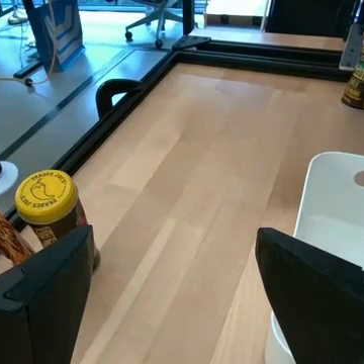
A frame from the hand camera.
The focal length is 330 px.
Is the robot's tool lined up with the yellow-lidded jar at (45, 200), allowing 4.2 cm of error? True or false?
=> false
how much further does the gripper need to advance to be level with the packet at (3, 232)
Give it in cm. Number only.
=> 12.2
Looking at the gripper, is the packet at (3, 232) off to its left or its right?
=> left
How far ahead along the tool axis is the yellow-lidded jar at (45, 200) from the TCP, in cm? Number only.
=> 13.8
